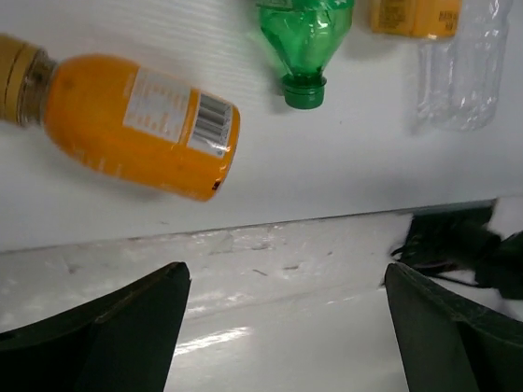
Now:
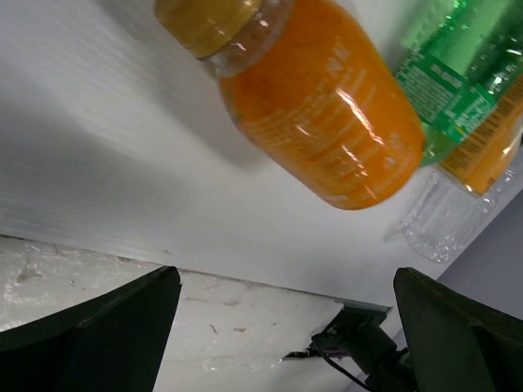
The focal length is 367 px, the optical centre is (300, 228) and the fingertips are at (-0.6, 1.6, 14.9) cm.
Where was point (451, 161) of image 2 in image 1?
[388, 23]
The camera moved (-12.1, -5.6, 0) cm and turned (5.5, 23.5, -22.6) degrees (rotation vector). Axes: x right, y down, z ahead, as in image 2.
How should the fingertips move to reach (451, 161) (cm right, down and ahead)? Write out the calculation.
Match in image 1: (388, 23)
Lens distortion: small
Without the rotation = (388, 23) rotated by (-5.5, -23.5, 22.6) degrees = (298, 92)
Disparity in x = 298 − 451 = -153 px
Pixels from centre = 298 − 300 = -2 px
Depth = (focal length × move right − pixels from centre × move ahead) ÷ disparity = (367 × (-12.1) − (-2) × 0) ÷ (-153) = (-4440.7 − 0) ÷ (-153) = -4440.7 ÷ (-153) = 29.0 cm
Right of the camera = (x − centre x) × depth ÷ focal length = (451 − 300) × 29.0 ÷ 367 = 11.9 cm
Down from the camera = (y − centre y) × depth ÷ focal length = (161 − 228) × 29.0 ÷ 367 = -5.3 cm
From the fingertips = (right, down, depth) − fingertips = (11.9, -5.3, 29.0) − (-0.6, 1.6, 14.9) = (12.5, -6.9, 14.1) cm
Is that point where the fingertips would close? no
